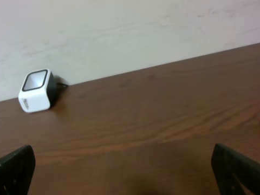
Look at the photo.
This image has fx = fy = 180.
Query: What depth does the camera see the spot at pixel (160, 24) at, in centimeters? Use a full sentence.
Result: The camera is separated from the spot at pixel (160, 24) by 55.4 cm.
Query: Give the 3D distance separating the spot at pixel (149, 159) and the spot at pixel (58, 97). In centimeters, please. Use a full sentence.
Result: From the spot at pixel (149, 159) to the spot at pixel (58, 97) it is 40.1 cm.
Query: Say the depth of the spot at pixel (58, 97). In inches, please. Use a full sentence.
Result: The spot at pixel (58, 97) has a depth from the camera of 22.7 in.
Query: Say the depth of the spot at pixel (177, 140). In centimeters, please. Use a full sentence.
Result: The distance from the camera to the spot at pixel (177, 140) is 32.4 cm.
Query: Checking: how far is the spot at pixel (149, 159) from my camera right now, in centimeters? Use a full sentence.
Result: The z-distance from the camera to the spot at pixel (149, 159) is 30.1 cm.
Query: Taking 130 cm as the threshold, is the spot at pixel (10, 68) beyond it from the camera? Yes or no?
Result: No
